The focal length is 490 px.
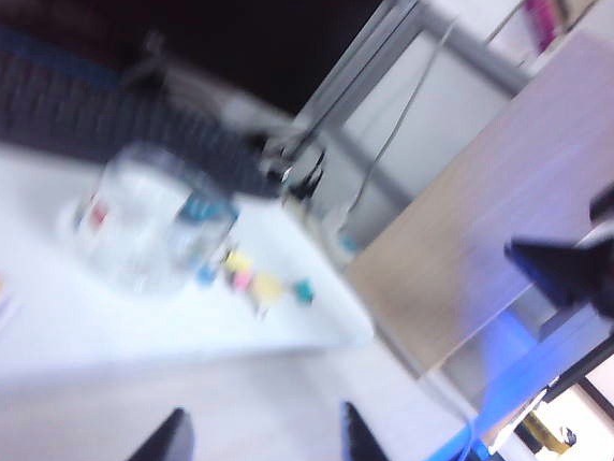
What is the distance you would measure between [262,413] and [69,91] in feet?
1.122

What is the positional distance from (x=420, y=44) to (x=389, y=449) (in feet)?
2.331

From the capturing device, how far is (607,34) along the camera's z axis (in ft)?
5.633

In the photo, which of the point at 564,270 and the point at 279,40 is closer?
the point at 564,270

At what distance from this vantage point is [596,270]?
430mm

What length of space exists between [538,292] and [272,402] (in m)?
0.505

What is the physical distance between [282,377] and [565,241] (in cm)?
41.4

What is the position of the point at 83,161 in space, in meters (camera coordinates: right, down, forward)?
(-0.192, -0.059, 0.422)

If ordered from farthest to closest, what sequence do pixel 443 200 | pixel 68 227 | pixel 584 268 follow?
pixel 443 200
pixel 584 268
pixel 68 227

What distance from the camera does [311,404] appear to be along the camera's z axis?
498mm

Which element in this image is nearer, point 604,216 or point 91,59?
point 604,216

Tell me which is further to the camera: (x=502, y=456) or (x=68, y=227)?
(x=502, y=456)

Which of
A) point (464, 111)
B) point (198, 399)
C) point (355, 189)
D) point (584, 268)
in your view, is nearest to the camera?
point (198, 399)

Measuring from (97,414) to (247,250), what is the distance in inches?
9.00

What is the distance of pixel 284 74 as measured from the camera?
697mm

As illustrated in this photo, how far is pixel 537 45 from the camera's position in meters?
1.441

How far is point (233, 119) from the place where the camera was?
858 millimetres

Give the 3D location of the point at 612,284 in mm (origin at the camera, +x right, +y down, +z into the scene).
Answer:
(258, 45, 412)

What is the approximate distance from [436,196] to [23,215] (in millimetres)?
555

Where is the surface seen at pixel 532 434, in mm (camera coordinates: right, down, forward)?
(717, 647, 1553)

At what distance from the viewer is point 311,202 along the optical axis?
85.8cm

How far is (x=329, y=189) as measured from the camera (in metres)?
0.961

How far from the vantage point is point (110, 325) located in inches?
12.34
